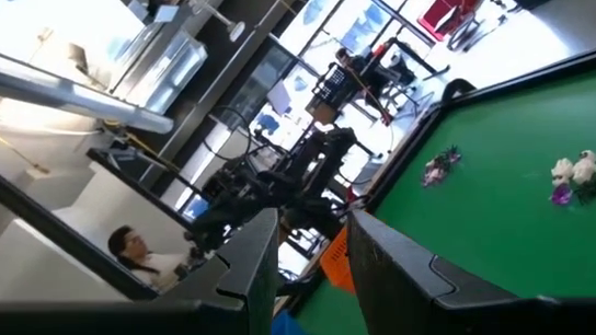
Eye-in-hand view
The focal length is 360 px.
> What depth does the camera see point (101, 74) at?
From the viewpoint of this photo, point (101, 74) is 311.5 cm away.
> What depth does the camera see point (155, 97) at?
From the viewpoint of this photo, point (155, 97) is 387.5 cm away.
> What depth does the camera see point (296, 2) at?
From the viewpoint of this photo, point (296, 2) is 407.5 cm away.
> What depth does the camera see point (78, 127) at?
From the viewpoint of this photo, point (78, 127) is 335.5 cm away.
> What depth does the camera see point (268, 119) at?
From the viewpoint of this photo, point (268, 119) is 411.8 cm away.
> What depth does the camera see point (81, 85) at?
From the viewpoint of this photo, point (81, 85) is 254.7 cm away.
